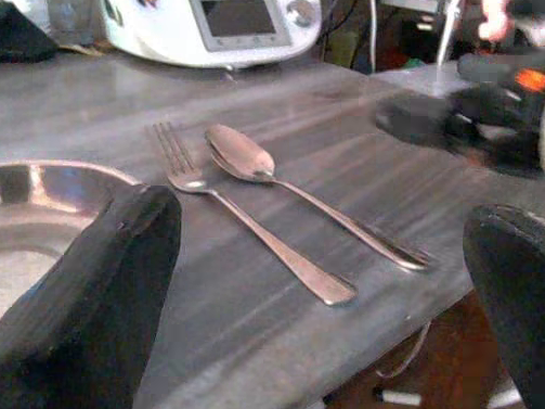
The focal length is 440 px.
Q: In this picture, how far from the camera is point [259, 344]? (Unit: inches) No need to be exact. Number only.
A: 7
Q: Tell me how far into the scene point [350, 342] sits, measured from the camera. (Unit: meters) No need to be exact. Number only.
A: 0.19
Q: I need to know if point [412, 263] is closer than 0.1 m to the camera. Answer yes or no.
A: no
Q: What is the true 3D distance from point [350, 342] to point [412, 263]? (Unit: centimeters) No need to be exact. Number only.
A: 7
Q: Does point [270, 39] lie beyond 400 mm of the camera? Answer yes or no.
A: yes
